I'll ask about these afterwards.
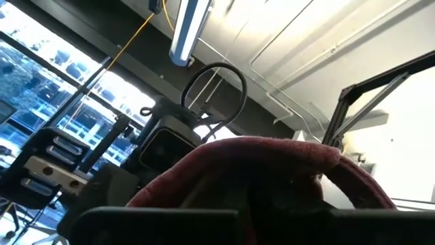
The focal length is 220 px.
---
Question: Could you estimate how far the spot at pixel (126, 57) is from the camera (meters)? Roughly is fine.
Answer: 2.1

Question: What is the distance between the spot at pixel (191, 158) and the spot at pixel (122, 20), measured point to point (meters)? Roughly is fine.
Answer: 2.5

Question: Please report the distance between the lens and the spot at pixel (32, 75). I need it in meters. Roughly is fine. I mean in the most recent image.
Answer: 2.2

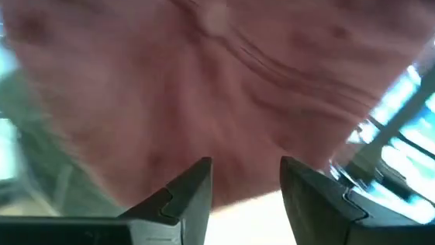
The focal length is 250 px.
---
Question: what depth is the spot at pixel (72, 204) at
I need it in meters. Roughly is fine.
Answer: 0.2

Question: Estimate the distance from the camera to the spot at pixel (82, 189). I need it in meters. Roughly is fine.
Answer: 0.2

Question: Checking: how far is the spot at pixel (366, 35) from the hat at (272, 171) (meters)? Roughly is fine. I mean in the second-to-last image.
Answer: 1.7

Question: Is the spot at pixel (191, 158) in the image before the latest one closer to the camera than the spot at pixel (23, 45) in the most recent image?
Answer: Yes.

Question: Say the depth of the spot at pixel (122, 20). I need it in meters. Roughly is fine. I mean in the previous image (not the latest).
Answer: 2.2

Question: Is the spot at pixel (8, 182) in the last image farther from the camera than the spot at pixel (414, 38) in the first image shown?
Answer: No.

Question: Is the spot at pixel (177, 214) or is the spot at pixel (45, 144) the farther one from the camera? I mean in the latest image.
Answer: spot at pixel (45, 144)

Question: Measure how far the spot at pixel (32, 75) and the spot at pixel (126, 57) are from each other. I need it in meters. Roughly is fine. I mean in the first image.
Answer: 1.0

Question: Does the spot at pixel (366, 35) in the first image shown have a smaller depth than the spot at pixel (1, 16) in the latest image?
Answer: No.

